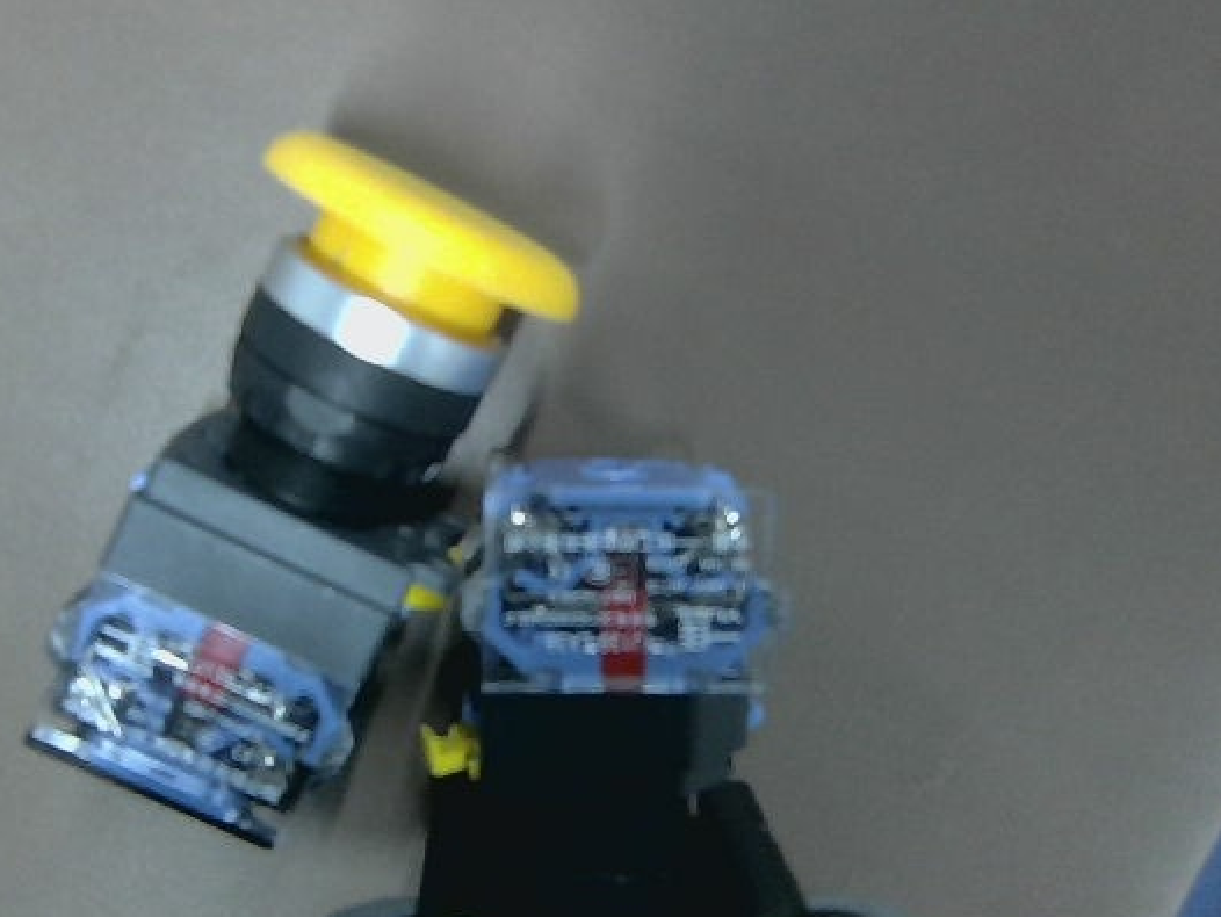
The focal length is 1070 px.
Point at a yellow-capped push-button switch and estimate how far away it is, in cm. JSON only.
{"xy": [393, 237], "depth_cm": 12.6}
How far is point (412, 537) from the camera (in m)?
0.144
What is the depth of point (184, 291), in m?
0.158
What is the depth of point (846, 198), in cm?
15.4
